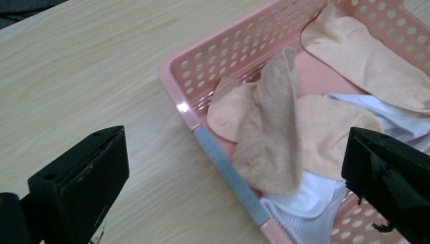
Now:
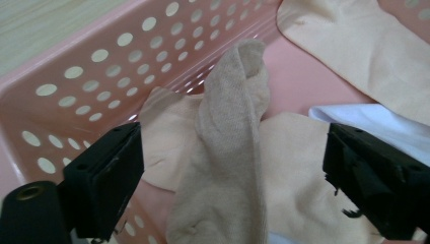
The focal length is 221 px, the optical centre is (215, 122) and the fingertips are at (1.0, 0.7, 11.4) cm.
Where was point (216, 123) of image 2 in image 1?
[270, 93]
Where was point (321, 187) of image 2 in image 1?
[334, 137]
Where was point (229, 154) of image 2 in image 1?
[277, 112]
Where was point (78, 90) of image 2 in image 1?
[193, 69]
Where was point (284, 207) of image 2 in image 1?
[309, 151]
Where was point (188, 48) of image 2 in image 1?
[247, 52]
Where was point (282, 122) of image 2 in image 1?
[308, 100]
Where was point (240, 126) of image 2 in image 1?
[286, 94]
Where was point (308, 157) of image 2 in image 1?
[325, 120]
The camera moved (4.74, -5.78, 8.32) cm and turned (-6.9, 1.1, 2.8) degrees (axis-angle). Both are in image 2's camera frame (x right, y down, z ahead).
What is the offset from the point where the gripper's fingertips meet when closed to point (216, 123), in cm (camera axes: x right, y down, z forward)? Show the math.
Match in image 1: (270, 93)
Lens distortion: small
With the camera's turn undone = (270, 93) rotated by (6.9, -1.1, -2.8) degrees = (265, 63)
Disparity in y = 63 - 123 = -60 px
Pixels from centre = 63 - 122 = -59 px
Depth = (focal length * move down - pixels from centre * move ahead) / disparity = (221 * (-5.78) - (-59) * 8.32) / (-60) = (-1277.38 - (-490.88)) / (-60) = -786.5 / (-60) = 13.1 cm
Right of the camera = (x - centre x) * depth / focal length = (216 - 215) * 13.1 / 221 = 0.1 cm
Down from the camera = (y - centre y) * depth / focal length = (123 - 122) * 13.1 / 221 = 0.1 cm
From the fingertips = (right, down, depth) - fingertips = (0.1, 0.1, 13.1) - (1.0, 0.7, 11.4) = (-0.9, -0.6, 1.7) cm
Would the fingertips close on that exact spot? no
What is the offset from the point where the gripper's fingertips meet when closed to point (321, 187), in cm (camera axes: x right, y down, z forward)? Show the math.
Match in image 1: (334, 137)
Lens distortion: small
With the camera's turn undone = (334, 137) rotated by (6.9, -1.1, -2.8) degrees = (329, 105)
Disparity in y = 105 - 187 = -82 px
Pixels from centre = 105 - 122 = -17 px
Depth = (focal length * move down - pixels from centre * move ahead) / disparity = (221 * (-5.78) - (-17) * 8.32) / (-82) = (-1277.38 - (-141.44)) / (-82) = -1135.94 / (-82) = 13.9 cm
Right of the camera = (x - centre x) * depth / focal length = (321 - 215) * 13.9 / 221 = 6.7 cm
Down from the camera = (y - centre y) * depth / focal length = (187 - 122) * 13.9 / 221 = 4.1 cm
From the fingertips = (right, down, depth) - fingertips = (6.7, 4.1, 13.9) - (1.0, 0.7, 11.4) = (5.7, 3.4, 2.5) cm
Would the fingertips close on that exact spot? no
